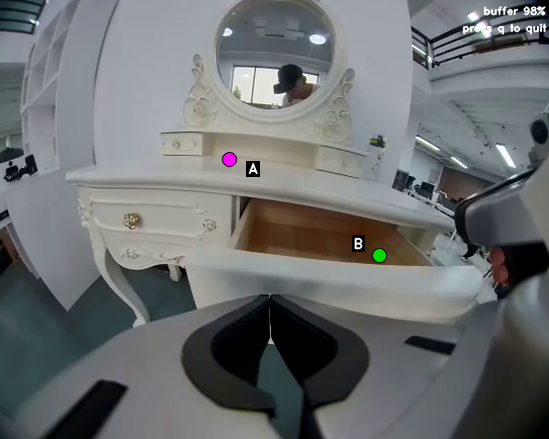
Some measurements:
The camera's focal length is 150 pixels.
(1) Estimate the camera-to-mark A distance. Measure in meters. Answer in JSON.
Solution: {"result_m": 0.436}
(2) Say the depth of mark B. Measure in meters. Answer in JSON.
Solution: {"result_m": 0.304}
